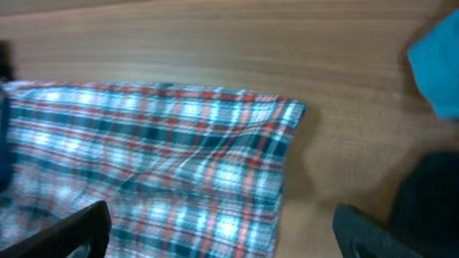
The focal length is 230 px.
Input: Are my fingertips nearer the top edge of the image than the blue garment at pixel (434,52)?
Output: no
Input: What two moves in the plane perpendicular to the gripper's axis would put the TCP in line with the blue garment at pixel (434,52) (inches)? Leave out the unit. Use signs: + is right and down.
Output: [6.8, -1.9]
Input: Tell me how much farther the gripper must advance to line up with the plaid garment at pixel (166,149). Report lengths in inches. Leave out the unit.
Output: 7.2
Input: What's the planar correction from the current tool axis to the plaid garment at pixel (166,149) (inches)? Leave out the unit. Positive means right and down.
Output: [-3.0, 3.0]
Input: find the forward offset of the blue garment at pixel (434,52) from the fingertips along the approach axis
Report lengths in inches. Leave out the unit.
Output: 5.1
